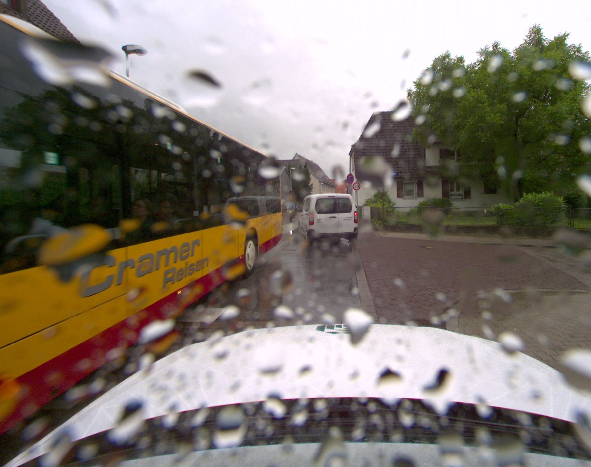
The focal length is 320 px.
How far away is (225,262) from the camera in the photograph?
5526 millimetres

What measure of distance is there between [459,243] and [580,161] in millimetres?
12952

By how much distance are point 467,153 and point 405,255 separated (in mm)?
14499

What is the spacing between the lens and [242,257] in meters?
6.41

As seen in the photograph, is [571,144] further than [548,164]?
No

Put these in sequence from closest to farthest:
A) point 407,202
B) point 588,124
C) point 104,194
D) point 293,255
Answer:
point 104,194
point 293,255
point 588,124
point 407,202

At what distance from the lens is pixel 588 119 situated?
554 inches

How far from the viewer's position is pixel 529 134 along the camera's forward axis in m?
16.1

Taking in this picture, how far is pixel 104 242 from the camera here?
3097mm

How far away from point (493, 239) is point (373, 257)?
22.4ft

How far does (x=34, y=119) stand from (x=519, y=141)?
23.6 metres

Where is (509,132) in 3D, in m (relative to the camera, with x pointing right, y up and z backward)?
(13.50, 6.24, -18.01)

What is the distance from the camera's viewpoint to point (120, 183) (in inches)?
170

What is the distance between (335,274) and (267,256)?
266 centimetres

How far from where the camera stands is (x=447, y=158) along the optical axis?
23.2 meters

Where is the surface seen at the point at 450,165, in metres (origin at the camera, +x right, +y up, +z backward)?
(11.09, 4.76, -21.01)

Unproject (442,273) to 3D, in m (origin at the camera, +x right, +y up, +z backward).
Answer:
(3.25, -0.86, -6.74)

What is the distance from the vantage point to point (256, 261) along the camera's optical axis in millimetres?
7239

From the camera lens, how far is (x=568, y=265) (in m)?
7.23

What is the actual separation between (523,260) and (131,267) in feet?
29.3

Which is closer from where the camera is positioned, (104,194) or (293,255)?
(104,194)

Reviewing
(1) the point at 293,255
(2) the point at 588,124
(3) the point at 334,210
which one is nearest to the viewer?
(1) the point at 293,255

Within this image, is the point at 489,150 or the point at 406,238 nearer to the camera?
the point at 406,238
